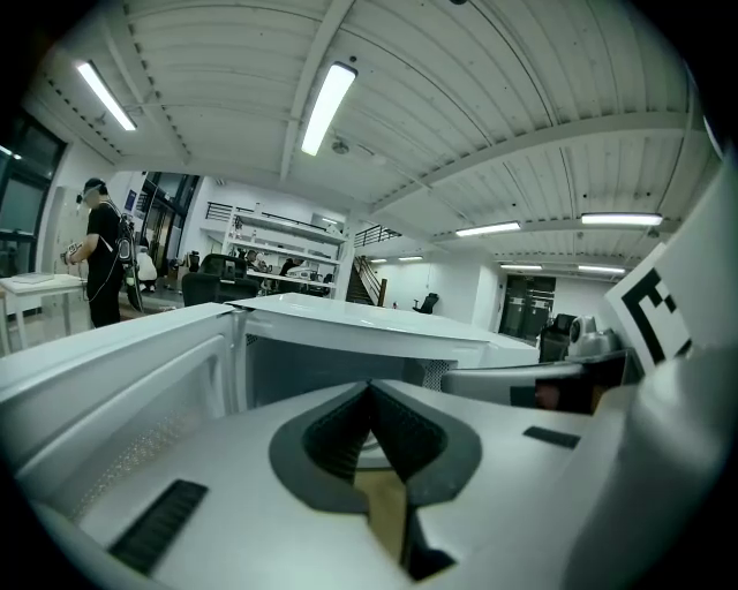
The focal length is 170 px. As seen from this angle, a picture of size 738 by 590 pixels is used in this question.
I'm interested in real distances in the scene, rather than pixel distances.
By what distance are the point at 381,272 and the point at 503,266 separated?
4150 millimetres

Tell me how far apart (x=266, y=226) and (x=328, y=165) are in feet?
4.59

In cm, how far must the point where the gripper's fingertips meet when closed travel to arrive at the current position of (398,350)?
10.7

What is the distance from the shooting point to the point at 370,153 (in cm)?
174.4

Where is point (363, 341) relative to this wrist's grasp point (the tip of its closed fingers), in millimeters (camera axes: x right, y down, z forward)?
(-14, 3, 95)

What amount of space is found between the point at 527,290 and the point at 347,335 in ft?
23.45

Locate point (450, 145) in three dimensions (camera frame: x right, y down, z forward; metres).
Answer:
(0.973, -1.798, 1.605)

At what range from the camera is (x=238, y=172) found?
2270 millimetres

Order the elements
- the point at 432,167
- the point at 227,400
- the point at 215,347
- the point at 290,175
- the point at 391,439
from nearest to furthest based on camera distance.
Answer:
the point at 391,439, the point at 215,347, the point at 227,400, the point at 432,167, the point at 290,175

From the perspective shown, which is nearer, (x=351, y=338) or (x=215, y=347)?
(x=215, y=347)

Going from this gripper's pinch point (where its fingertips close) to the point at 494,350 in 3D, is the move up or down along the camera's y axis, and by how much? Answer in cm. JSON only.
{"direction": "down", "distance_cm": 2.5}

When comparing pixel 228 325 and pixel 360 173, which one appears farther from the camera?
pixel 360 173

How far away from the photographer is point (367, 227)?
579.4 cm

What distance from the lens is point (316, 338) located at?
19.8cm

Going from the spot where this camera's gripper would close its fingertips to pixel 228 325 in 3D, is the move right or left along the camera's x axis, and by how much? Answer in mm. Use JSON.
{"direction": "left", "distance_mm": 159}

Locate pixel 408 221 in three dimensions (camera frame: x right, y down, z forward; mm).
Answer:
(1000, -1858, 4172)

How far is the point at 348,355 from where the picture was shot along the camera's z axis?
1.459 feet

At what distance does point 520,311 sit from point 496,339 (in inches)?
275.31

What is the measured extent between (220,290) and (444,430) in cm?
123.8

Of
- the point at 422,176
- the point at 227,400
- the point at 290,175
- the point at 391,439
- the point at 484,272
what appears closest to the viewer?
the point at 391,439

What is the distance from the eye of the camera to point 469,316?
4779 millimetres

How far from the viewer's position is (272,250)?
8.105 feet

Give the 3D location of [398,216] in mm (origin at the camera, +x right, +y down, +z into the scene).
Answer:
(697, -1892, 3934)

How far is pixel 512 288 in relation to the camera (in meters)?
5.21

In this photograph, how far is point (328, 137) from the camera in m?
1.76

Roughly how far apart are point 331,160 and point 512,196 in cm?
292.0

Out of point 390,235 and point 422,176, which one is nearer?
point 422,176
